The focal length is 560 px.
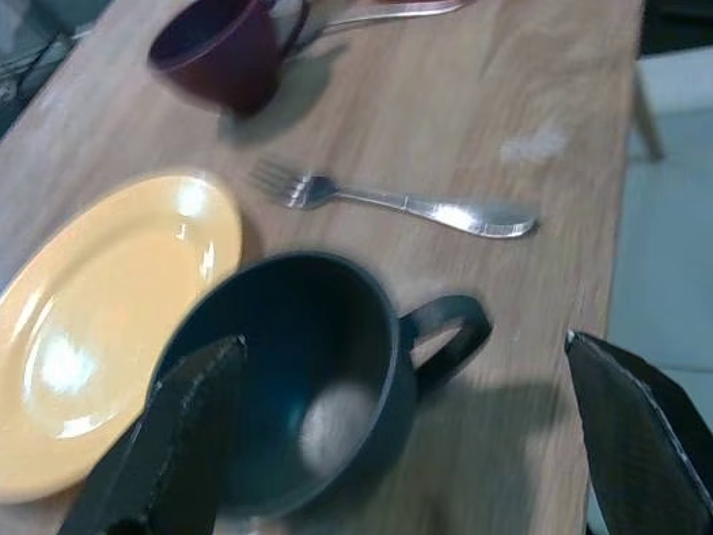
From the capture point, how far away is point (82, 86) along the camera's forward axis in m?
0.600

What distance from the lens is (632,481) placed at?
8.0cm

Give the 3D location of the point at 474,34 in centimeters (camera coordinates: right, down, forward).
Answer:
(7.4, -14.7, 35.0)

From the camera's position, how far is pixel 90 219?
1.245ft

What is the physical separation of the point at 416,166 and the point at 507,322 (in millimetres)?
112

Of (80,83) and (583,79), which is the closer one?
(583,79)

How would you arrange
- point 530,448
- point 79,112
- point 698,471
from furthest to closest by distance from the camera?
1. point 79,112
2. point 530,448
3. point 698,471

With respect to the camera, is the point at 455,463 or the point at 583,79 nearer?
the point at 455,463

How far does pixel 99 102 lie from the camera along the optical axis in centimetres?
54.8

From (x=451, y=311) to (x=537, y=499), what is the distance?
0.070m

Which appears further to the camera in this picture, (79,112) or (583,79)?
(79,112)

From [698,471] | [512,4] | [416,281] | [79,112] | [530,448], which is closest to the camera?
[698,471]

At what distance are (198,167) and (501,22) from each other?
224 millimetres

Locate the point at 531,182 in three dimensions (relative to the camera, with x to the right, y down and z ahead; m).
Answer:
(0.083, -0.040, 0.263)

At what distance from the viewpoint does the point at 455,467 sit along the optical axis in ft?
0.658

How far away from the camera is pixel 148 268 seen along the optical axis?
13.44 inches

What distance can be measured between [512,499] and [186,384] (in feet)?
0.477

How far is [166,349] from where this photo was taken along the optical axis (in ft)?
0.670

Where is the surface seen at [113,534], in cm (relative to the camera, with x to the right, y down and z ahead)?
(-2.7, 3.0, 6.1)

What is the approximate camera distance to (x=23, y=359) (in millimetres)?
335

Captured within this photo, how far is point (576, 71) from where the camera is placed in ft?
0.968

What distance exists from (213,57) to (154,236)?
0.402ft

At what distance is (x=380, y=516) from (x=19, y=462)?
0.649 ft
